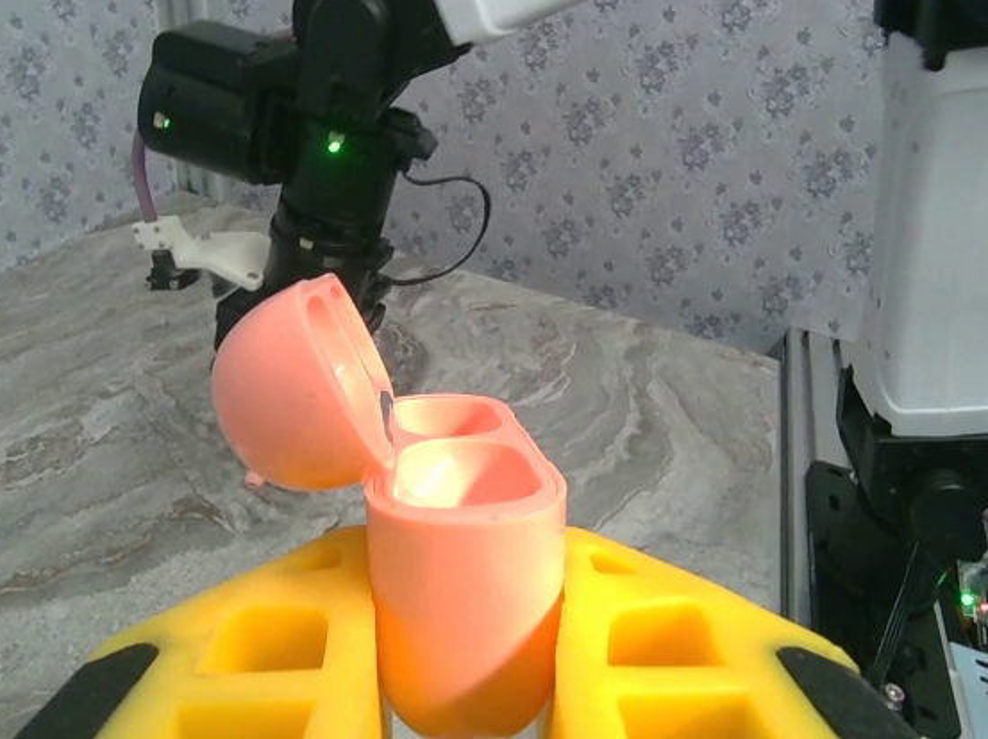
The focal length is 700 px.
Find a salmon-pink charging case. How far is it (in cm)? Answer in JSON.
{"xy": [315, 390], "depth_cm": 6.4}
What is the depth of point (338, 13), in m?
0.287
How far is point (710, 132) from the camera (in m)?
0.665
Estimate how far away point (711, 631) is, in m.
0.065
